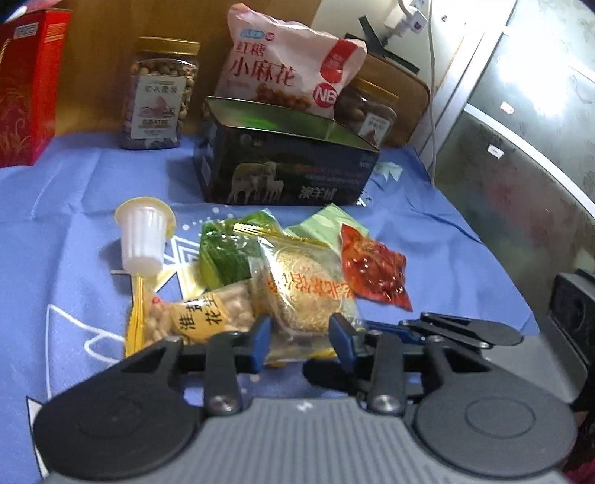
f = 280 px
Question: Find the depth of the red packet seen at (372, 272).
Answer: That's 0.253 m.

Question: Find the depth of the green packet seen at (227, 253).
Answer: That's 0.195 m.

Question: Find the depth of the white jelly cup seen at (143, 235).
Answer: That's 0.163 m.

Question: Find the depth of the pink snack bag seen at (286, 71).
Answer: That's 0.347 m.

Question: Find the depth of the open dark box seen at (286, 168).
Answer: That's 0.276 m.

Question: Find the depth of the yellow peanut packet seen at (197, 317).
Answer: That's 0.144 m.

